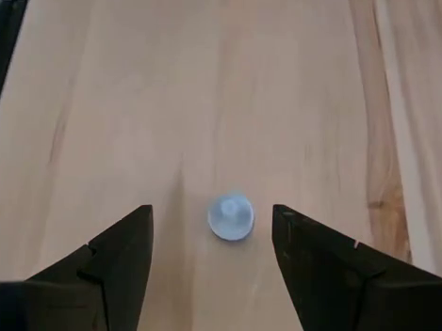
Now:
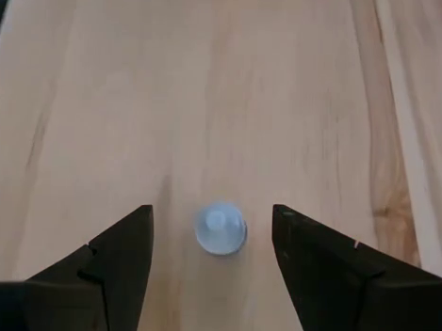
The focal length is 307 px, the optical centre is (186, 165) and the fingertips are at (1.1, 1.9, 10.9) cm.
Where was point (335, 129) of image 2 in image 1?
[334, 128]
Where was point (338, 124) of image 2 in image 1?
[338, 124]
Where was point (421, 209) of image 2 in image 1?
[413, 201]
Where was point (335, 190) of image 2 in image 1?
[334, 184]
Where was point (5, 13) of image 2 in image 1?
[24, 15]
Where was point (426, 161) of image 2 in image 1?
[418, 156]
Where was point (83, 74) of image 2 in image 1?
[99, 75]
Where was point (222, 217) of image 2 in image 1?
[234, 205]
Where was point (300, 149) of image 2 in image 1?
[302, 147]
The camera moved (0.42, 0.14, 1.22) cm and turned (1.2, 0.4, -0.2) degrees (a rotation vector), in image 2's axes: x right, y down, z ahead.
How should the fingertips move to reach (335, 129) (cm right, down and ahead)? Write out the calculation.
Match in image 1: (334, 128)
Lens distortion: small
Without the rotation = (334, 128) rotated by (-1.2, -0.4, 0.2) degrees = (331, 135)
Disparity in y = 135 - 129 = 6 px, too small to triangulate
Estimated depth ~ 14.1 cm
Right of the camera = (x - centre x) * depth / focal length = (335 - 186) * 14.1 / 307 = 6.8 cm
Down from the camera = (y - centre y) * depth / focal length = (129 - 165) * 14.1 / 307 = -1.7 cm
Offset = (right, down, depth) - fingertips = (6.8, -1.7, 14.1) - (1.1, 1.9, 10.9) = (5.7, -3.6, 3.2) cm
Between the fingers? no
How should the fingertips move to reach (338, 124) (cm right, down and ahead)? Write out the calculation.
Match in image 1: (338, 124)
Lens distortion: small
Without the rotation = (338, 124) rotated by (-1.2, -0.4, 0.2) degrees = (335, 131)
Disparity in y = 131 - 124 = 7 px, too small to triangulate
Estimated depth ~ 14.1 cm
Right of the camera = (x - centre x) * depth / focal length = (338 - 186) * 14.1 / 307 = 7.0 cm
Down from the camera = (y - centre y) * depth / focal length = (124 - 165) * 14.1 / 307 = -1.9 cm
Offset = (right, down, depth) - fingertips = (7.0, -1.9, 14.1) - (1.1, 1.9, 10.9) = (5.9, -3.8, 3.2) cm
Between the fingers? no
